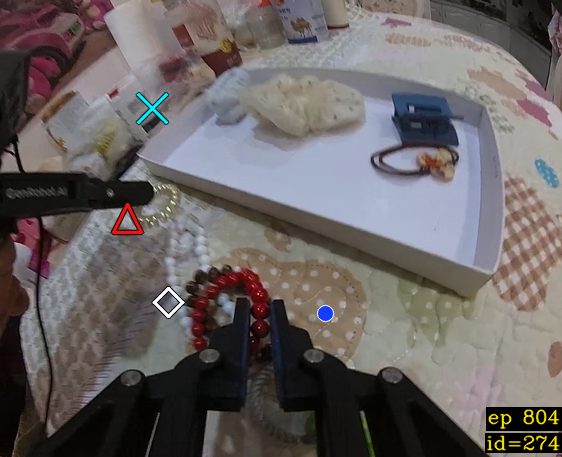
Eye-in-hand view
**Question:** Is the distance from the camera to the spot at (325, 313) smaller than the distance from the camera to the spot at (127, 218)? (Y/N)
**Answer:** Y

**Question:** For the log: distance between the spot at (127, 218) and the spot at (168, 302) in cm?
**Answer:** The distance is about 12.7 cm.

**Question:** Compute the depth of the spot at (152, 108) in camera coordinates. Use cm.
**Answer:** 30.6 cm, roughly.

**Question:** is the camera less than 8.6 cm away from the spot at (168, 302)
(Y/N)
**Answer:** N

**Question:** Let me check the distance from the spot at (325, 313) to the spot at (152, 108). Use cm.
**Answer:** The distance is about 35.0 cm.

